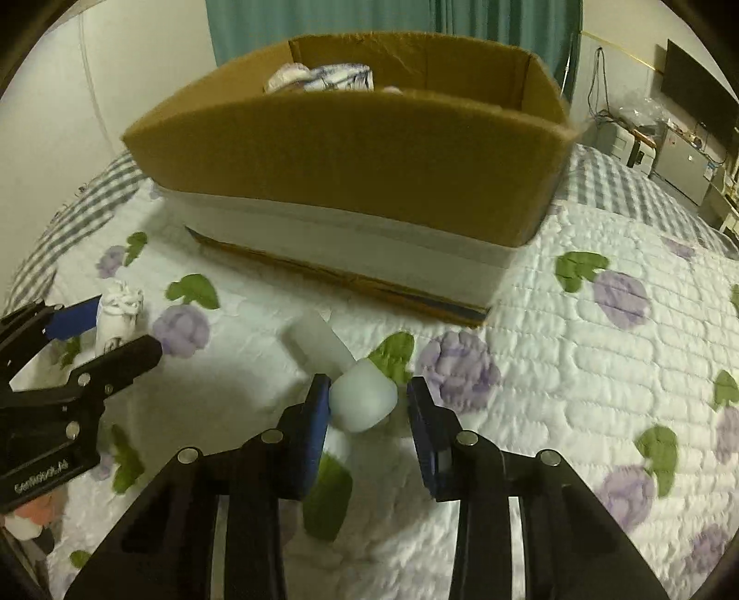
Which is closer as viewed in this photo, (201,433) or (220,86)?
(201,433)

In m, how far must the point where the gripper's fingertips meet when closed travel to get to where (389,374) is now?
0.012

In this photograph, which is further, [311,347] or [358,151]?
[311,347]

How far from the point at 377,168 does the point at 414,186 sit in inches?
0.47

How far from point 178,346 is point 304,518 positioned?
0.393 feet

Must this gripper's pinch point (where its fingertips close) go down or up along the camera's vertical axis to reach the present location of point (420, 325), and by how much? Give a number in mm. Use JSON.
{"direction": "up", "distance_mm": 28}

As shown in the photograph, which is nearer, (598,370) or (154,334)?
(598,370)

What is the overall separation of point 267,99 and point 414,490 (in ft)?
0.494

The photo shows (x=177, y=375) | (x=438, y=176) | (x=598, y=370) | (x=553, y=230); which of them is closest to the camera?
(x=438, y=176)

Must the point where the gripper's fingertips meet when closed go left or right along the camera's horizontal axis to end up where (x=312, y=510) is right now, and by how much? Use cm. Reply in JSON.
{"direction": "left", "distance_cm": 2.4}

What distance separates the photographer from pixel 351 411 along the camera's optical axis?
0.344ft

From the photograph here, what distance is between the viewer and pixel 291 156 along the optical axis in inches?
3.18

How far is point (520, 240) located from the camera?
78 millimetres

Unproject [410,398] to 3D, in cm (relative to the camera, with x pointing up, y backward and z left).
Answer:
(-3.5, -10.9, -1.7)

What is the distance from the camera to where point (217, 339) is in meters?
0.147

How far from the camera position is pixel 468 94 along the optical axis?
0.552 ft

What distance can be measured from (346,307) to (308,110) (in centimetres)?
10.5

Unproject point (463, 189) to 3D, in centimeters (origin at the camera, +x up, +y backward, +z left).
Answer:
(3.3, -7.0, -2.6)

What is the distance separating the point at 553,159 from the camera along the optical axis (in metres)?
0.050

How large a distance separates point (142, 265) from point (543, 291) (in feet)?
0.948

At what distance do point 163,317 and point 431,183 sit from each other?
180 mm

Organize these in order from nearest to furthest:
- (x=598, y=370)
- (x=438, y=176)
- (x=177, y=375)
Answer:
(x=438, y=176) < (x=598, y=370) < (x=177, y=375)

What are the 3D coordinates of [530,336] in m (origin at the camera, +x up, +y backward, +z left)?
(-0.013, -0.125, -0.081)

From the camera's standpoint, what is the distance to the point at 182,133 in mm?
83

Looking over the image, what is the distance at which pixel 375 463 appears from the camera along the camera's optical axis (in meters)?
0.109

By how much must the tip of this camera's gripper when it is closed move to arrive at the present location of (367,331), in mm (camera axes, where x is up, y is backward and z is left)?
(25, -17, 1)

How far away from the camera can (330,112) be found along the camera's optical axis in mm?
63
